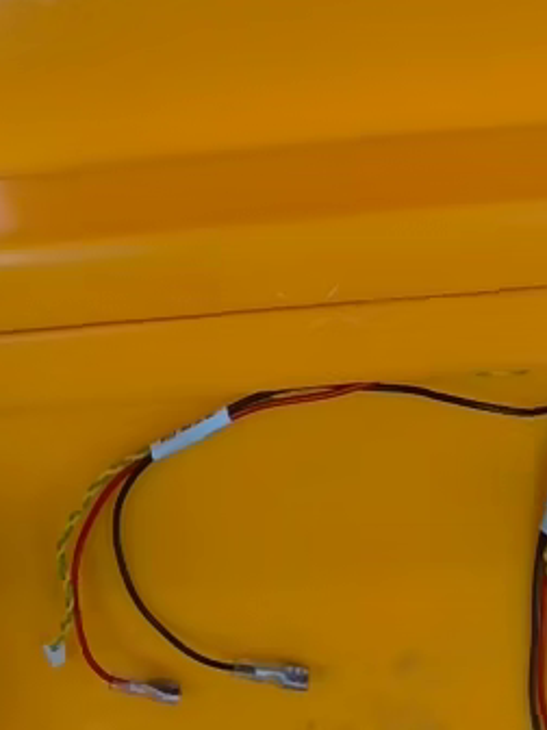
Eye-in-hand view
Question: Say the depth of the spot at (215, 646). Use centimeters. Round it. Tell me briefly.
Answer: In this image, the depth of the spot at (215, 646) is roughly 25 cm.

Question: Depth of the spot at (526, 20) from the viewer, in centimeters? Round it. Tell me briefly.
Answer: The spot at (526, 20) has a depth from the camera of 19 cm.

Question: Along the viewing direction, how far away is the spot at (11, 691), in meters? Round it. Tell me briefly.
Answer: The spot at (11, 691) sits 0.26 m from the camera.

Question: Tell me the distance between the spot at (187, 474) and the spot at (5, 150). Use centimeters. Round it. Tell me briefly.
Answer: The estimated distance from the spot at (5, 150) to the spot at (187, 474) is 9 cm.

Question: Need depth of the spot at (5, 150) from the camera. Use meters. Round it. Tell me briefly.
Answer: Measured from the camera, the spot at (5, 150) is 0.20 m away.

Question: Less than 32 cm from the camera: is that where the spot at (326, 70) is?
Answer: yep

